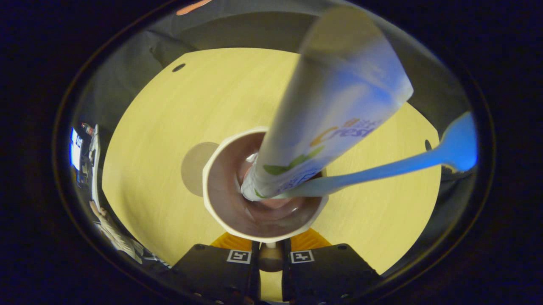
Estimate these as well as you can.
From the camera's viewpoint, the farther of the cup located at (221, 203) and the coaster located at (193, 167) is the coaster.
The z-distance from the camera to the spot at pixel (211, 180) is 83 mm.
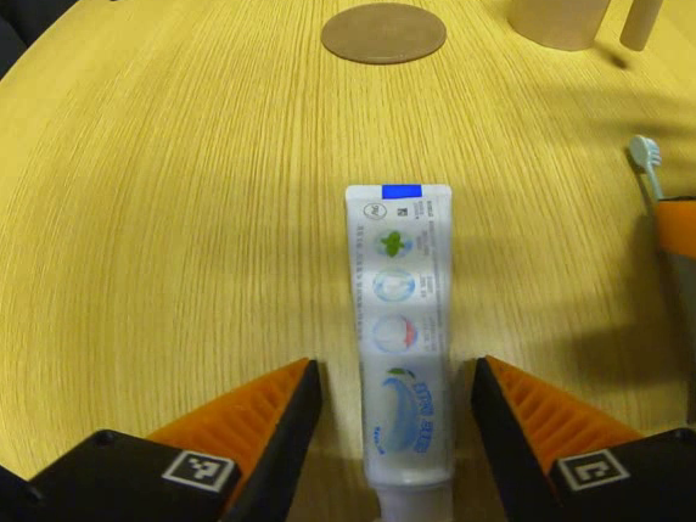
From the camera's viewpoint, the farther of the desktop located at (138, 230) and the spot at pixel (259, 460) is the desktop located at (138, 230).
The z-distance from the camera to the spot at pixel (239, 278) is 173 mm.
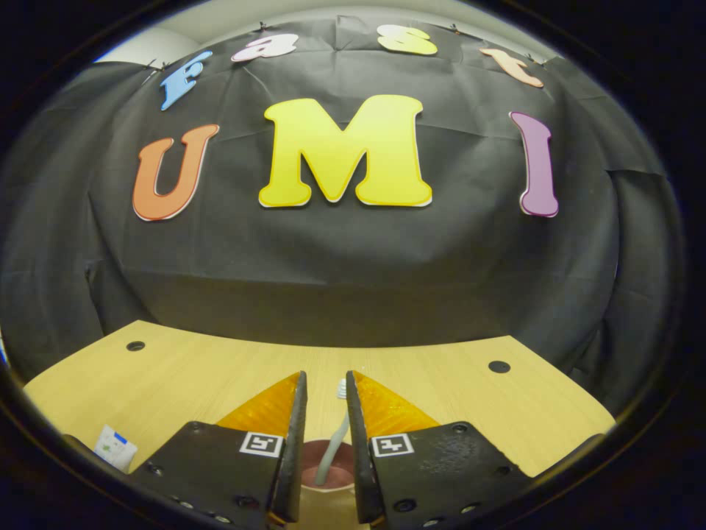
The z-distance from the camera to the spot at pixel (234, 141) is 436 mm.
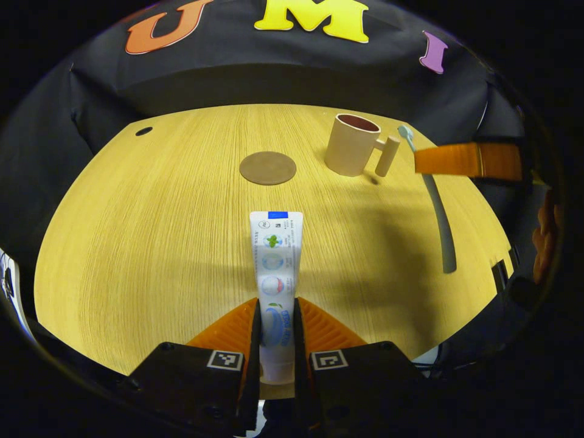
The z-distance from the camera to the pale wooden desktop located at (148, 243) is 192 mm.
